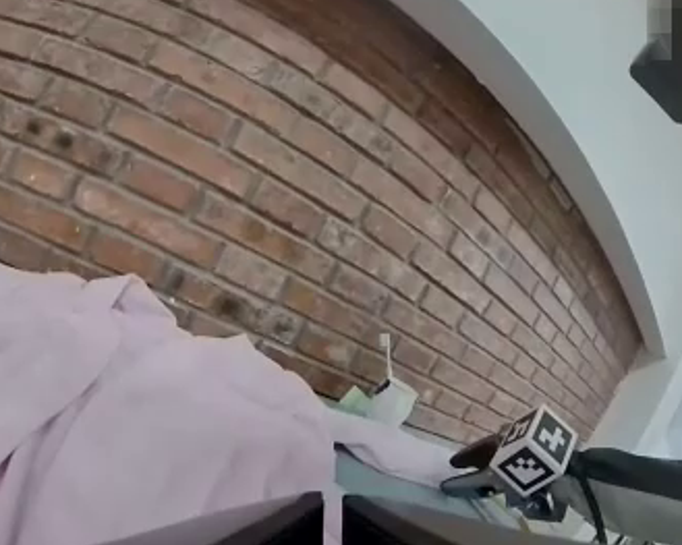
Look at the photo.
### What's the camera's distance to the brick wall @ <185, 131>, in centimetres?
Roughly 43 centimeters.

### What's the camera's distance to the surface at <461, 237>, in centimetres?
Roughly 63 centimeters.

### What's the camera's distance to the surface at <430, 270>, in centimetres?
Roughly 61 centimeters.

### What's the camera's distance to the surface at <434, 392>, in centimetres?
Roughly 65 centimeters.

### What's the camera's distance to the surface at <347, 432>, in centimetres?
Roughly 41 centimeters.

